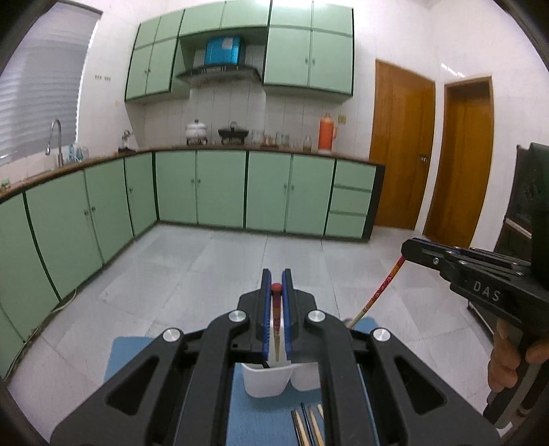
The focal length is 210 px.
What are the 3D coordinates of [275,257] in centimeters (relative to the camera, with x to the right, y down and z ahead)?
(-0.6, 24.4, 158.0)

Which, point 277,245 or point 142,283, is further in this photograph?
point 277,245

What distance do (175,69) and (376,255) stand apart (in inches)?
102.48

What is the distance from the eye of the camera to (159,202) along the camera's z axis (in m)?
1.86

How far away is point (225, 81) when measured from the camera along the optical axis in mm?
1740

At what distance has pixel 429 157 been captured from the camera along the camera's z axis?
1998mm

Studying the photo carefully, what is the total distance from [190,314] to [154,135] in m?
2.16

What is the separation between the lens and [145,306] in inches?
37.41

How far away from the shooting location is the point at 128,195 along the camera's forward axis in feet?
4.59

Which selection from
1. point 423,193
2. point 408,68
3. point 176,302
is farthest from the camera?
point 423,193

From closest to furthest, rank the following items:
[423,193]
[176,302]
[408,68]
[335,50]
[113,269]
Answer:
1. [176,302]
2. [113,269]
3. [335,50]
4. [408,68]
5. [423,193]

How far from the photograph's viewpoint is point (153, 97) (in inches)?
64.31

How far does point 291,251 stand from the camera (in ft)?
5.52

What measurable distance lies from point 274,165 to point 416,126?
71.07 inches

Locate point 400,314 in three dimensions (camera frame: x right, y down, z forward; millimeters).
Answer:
(756, 543, 1038)

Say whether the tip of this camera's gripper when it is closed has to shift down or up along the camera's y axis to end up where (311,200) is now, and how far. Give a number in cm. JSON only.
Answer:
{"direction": "up", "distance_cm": 24.3}

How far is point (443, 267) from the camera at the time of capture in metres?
0.10

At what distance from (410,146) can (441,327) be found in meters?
1.98

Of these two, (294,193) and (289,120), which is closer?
(294,193)

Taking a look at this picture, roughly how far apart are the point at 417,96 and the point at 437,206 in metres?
1.37

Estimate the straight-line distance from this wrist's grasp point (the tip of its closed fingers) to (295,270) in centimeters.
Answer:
135.8

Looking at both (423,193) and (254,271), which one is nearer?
(254,271)

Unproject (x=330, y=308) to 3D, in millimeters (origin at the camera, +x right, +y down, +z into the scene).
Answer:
(313, 475, 1109)

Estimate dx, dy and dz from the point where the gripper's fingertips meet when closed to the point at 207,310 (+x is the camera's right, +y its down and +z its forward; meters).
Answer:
(-0.363, 0.418, 0.891)

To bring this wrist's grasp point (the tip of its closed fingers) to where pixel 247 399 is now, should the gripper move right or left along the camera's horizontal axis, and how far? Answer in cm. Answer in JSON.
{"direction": "left", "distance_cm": 4.3}

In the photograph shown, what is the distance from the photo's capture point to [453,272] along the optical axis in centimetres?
8.9

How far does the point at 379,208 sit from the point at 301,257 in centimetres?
133.5
